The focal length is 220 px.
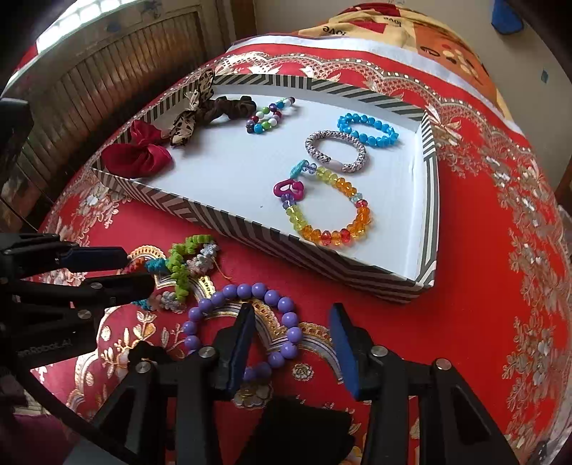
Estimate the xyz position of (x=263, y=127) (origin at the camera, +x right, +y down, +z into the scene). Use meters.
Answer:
(-0.026, -0.133, 0.205)

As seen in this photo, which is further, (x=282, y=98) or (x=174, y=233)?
(x=282, y=98)

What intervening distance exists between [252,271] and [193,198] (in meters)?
0.086

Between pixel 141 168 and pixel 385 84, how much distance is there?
369 millimetres

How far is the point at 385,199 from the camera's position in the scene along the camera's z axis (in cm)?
16.1

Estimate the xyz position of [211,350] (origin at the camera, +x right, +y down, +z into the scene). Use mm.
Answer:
(-30, 38, 76)

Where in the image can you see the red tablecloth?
[501,250]

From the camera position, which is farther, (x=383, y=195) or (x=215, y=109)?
(x=215, y=109)

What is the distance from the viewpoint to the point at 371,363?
0.236 ft

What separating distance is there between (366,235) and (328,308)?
5.7 centimetres

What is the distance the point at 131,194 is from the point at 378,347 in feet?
0.725

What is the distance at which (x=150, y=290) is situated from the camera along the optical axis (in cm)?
12.6

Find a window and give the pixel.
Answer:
(77, 21)

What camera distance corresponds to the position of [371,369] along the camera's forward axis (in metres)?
0.070

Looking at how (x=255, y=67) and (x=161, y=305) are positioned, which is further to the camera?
(x=255, y=67)

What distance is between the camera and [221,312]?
13.0cm

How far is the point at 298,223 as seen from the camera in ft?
0.480

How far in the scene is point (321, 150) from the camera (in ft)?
0.620

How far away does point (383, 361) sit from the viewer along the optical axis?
70 millimetres
